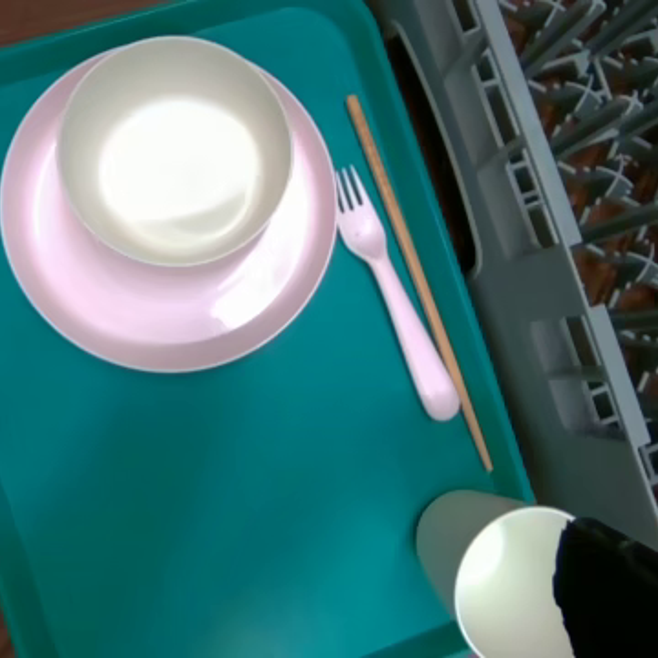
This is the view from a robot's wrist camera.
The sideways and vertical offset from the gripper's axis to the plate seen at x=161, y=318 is 6 cm left and 7 cm down.
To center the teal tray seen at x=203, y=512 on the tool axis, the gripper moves 4 cm left and 17 cm down.
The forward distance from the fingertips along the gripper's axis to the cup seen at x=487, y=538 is 13 cm.
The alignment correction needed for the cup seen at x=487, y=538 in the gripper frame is 10 cm right and 13 cm down.
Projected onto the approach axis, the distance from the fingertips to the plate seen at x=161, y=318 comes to 24 cm.
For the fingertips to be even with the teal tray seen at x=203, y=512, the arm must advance 19 cm.
